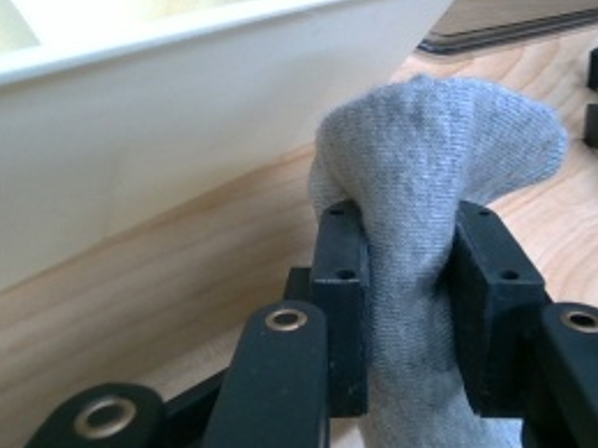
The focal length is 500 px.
### For this image, determine the depth of the soft grey knit sock @ (430, 167). Tell me briefly.
Around 3.4 inches.

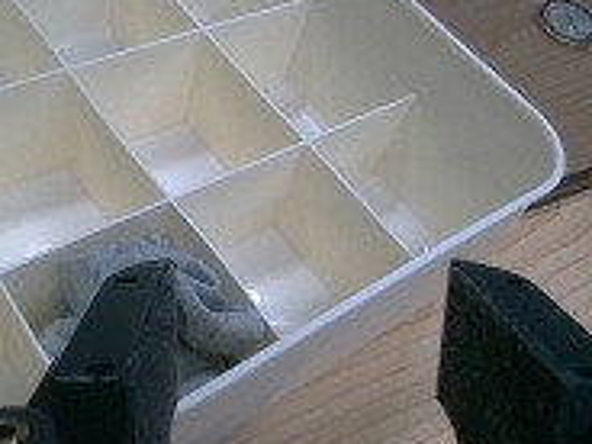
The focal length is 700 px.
### For this image, determine the depth of the cream divided box @ (461, 165). Tell me briefly.
Around 10.6 inches.

